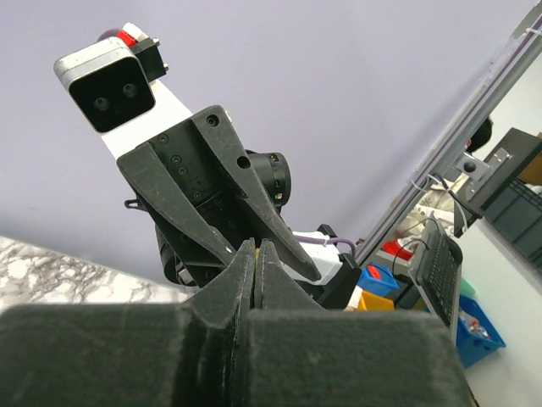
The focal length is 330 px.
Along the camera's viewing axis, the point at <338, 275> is 0.459 meters out.
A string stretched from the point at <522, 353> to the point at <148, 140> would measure 2.588 meters.
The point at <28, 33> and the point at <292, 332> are 0.771 meters apart.
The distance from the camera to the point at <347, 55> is 0.604 meters.
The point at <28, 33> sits 0.581 meters from the camera.
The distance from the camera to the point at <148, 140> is 0.201 meters.
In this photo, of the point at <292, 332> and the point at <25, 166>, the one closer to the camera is the point at <292, 332>.
